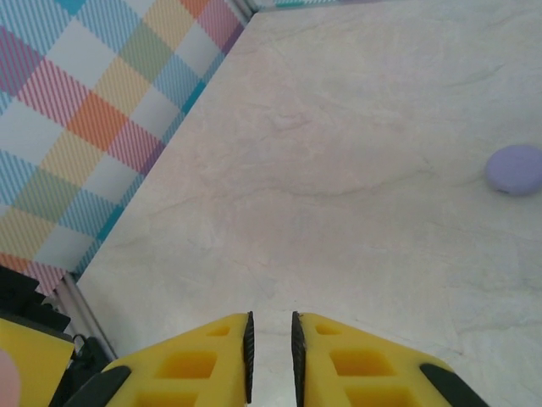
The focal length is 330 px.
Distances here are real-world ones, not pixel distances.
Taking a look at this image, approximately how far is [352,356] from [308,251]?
0.345 metres

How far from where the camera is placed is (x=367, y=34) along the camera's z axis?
52.1 centimetres

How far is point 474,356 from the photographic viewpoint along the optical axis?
280mm

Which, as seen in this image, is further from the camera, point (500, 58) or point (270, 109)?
point (270, 109)

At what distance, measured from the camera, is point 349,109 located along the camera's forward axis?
47.4cm

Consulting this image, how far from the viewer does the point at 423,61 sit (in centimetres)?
44.1

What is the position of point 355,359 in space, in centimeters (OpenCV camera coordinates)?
(1.9, 3.2, 6.9)

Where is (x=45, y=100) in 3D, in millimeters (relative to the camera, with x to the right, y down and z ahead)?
(-396, -186, 588)

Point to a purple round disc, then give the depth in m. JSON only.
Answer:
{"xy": [513, 170], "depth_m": 0.310}

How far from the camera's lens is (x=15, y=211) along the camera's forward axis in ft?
2.011

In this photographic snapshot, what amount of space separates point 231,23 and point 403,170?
61.1 centimetres

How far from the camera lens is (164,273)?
54.0 centimetres

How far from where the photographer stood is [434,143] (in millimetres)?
382

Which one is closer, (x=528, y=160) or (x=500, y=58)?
(x=528, y=160)

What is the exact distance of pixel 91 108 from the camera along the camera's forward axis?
0.644 m

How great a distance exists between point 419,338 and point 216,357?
0.299 m

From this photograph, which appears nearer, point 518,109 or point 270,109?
point 518,109

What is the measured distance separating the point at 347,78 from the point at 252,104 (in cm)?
18.0
